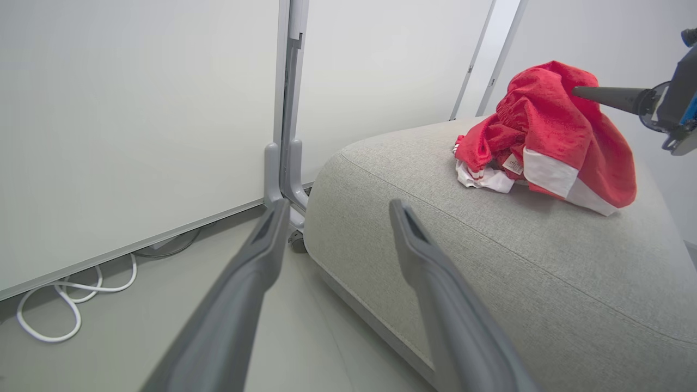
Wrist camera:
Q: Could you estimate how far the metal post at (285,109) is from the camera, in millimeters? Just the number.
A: 680
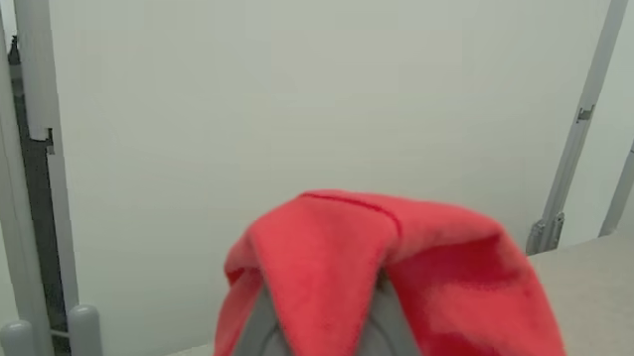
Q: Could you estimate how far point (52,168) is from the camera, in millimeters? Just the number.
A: 581
